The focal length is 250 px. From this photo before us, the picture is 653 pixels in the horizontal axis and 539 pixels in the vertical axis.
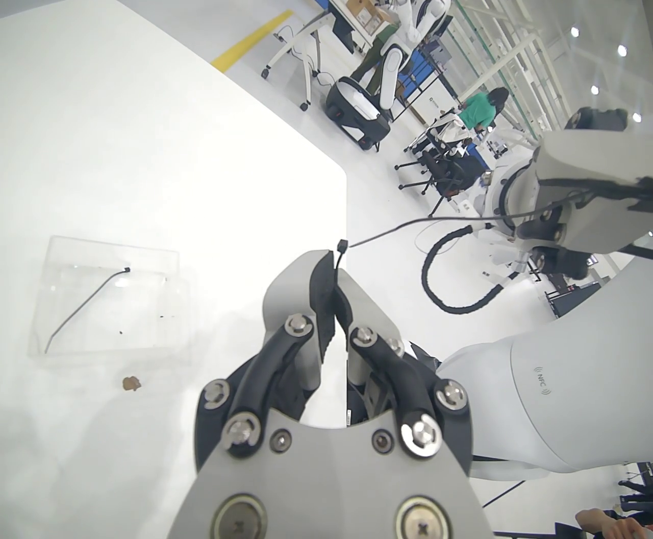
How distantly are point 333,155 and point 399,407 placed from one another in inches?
96.35

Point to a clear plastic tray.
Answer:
(112, 249)

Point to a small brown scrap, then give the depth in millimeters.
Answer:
[131, 383], 199 millimeters

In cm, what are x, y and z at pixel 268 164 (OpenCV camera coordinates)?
(-11.9, -19.9, 45.4)

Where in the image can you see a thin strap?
(433, 219)

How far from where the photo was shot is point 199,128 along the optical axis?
0.377 meters

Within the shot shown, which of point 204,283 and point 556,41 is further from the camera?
point 556,41

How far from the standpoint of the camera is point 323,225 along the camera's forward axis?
0.482 m

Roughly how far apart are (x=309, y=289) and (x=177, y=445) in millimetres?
213

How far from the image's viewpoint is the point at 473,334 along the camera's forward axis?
240.2 cm

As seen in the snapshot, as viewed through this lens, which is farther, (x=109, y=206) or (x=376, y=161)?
(x=376, y=161)

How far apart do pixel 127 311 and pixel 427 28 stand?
8.627 ft

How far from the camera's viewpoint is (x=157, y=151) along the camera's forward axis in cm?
31.1

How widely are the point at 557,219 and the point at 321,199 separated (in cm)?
44.3

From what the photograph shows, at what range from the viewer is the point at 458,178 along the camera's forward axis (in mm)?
2802

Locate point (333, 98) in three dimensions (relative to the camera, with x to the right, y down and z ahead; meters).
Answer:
(0.023, -1.686, 2.353)

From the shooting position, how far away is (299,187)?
48.6 cm

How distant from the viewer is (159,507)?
0.570ft

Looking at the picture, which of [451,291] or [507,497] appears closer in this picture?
[507,497]

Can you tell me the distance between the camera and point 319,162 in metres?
0.585
